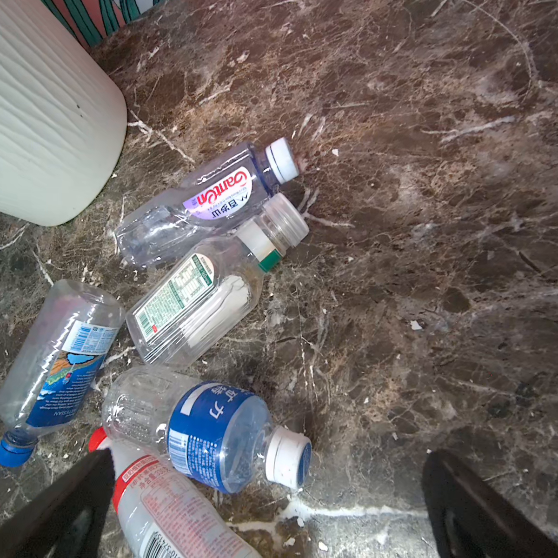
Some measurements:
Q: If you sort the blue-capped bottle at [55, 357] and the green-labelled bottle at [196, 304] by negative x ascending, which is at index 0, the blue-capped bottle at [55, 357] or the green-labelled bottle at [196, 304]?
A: The green-labelled bottle
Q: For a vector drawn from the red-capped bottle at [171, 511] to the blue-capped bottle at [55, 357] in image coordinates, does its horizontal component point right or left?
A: Left
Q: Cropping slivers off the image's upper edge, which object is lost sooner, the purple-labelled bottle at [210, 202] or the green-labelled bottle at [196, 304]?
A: The purple-labelled bottle
